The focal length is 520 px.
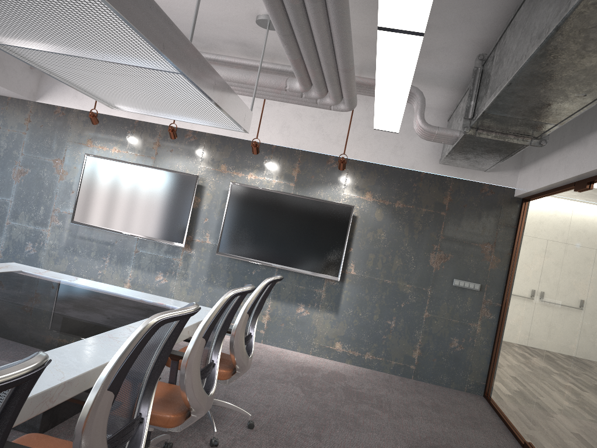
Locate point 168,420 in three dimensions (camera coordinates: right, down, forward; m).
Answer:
(-0.66, 0.99, 2.60)

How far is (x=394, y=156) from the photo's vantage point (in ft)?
21.3

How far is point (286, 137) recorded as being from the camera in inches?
264

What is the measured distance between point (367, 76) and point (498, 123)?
1.99 m

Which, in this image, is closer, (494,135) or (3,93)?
(494,135)

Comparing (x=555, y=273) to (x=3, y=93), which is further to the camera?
(x=3, y=93)

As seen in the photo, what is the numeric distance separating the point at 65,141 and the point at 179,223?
2.05 meters

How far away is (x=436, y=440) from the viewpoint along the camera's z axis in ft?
14.4

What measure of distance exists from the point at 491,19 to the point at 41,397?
379cm

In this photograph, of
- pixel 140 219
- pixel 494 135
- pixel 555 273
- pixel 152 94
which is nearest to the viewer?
pixel 152 94

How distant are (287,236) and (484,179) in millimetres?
2527

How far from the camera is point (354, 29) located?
15.0 feet

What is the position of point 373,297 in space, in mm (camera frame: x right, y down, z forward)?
(944, 914, 6462)

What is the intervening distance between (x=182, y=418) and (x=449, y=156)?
4297mm

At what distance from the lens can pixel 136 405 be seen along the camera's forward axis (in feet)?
6.84

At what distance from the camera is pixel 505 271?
6.26 metres

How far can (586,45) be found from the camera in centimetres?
253

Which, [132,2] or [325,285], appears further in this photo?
[325,285]

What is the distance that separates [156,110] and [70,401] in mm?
3077

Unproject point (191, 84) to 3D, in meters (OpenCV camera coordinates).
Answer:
(-0.71, -0.92, 3.43)

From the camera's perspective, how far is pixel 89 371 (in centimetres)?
219

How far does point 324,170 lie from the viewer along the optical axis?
6612 mm

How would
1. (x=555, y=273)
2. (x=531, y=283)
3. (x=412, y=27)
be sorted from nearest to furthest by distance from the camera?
(x=412, y=27)
(x=555, y=273)
(x=531, y=283)
